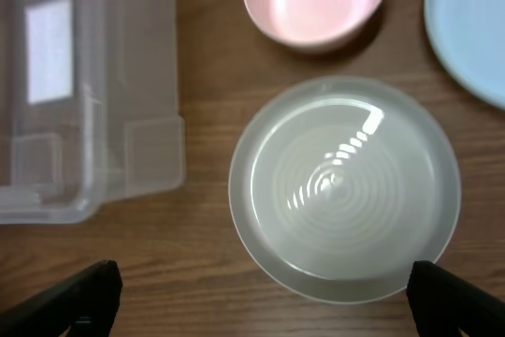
Turning the photo upside down by spinning it 180 degrees, on which side would the white round plate at x=344, y=181 appear, right or left?
=> left
If the picture stays fixed, which way must the frame move to put the white round plate at x=344, y=181 in the centre, right or left?
=> right
